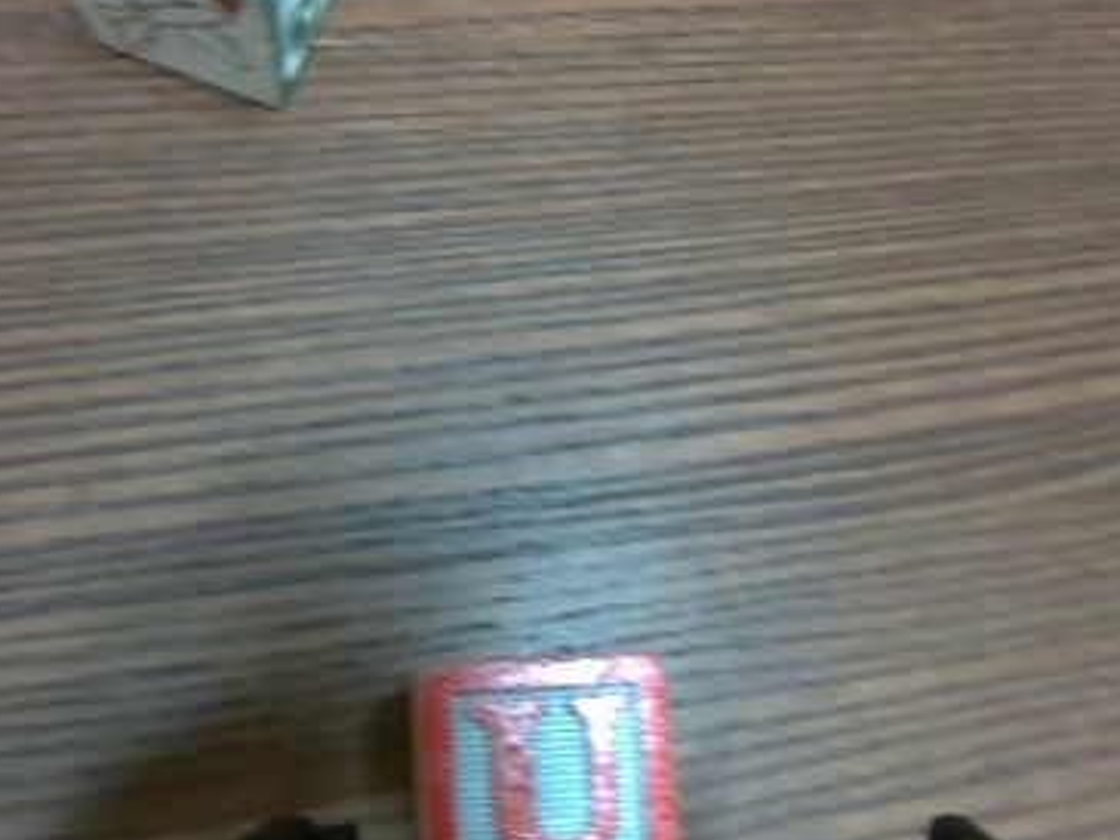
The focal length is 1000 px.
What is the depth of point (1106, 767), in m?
0.168
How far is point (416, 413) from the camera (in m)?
0.159
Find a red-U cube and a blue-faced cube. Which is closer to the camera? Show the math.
Red-U cube: at (540, 730), depth ≈ 12.1 cm
Blue-faced cube: at (210, 20), depth ≈ 14.5 cm
Depths: 12.1 < 14.5
Answer: red-U cube
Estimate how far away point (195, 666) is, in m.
0.145
